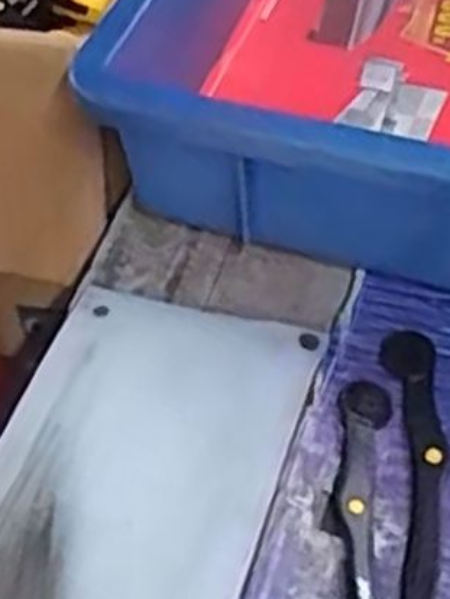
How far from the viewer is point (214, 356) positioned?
39.7cm

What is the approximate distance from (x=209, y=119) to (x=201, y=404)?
0.097 m

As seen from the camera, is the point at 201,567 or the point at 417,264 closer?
the point at 201,567

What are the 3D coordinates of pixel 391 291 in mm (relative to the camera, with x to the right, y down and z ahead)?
(62, -3, 422)

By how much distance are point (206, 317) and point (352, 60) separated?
0.522 ft

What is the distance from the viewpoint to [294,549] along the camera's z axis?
1.166ft

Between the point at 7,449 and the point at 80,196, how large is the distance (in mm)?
129

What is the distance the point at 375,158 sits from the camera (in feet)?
1.174

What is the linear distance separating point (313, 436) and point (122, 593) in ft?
0.273

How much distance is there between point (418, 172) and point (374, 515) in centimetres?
11.0

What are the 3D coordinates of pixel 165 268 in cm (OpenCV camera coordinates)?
(-2.3, -1.2, 43.5)

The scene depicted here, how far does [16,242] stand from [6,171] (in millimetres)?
36

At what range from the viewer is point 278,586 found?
34.8cm

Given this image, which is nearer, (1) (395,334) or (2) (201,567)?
(2) (201,567)

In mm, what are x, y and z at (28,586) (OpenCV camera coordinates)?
(-60, 87, 348)

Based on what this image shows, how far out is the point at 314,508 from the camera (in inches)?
14.34

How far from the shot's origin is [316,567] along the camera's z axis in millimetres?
353

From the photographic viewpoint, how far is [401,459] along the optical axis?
0.375 metres

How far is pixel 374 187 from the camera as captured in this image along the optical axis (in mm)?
367

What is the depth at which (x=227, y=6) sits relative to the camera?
21.69 inches
